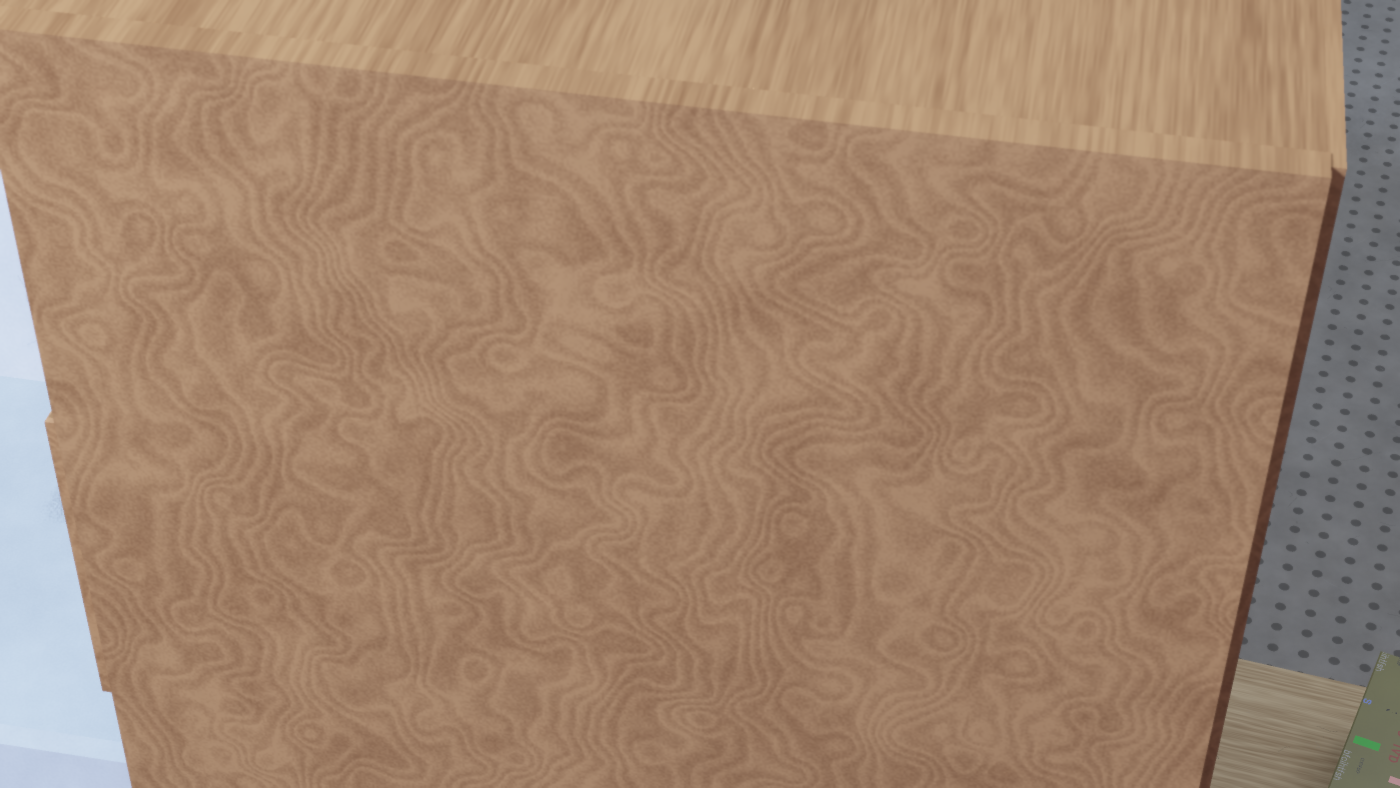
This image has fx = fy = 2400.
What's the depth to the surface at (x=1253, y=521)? 23.1 inches.
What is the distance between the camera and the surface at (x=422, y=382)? 23.9 inches.
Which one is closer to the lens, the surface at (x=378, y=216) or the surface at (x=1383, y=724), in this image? The surface at (x=378, y=216).
